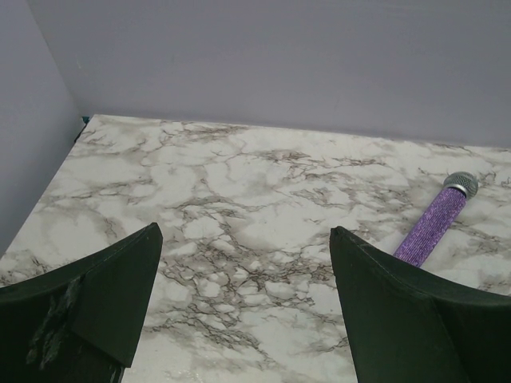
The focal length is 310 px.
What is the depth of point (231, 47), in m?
0.525
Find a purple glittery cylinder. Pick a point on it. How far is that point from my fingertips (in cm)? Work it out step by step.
Where the fingertips would meet: pixel (244, 234), depth: about 14.9 cm
Purple glittery cylinder: pixel (444, 209), depth: about 47.4 cm
Forward = object depth - fingertip depth = 47.4 - 14.9 = 32.5 cm
Right of the fingertips: about 29.1 cm
Down from the fingertips: about 0.3 cm
Total distance = sqrt(forward^2 + right^2 + down^2) = sqrt(32.5^2 + 29.1^2 + 0.3^2) = 43.6 cm
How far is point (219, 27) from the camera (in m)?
0.502
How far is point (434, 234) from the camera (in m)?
0.451
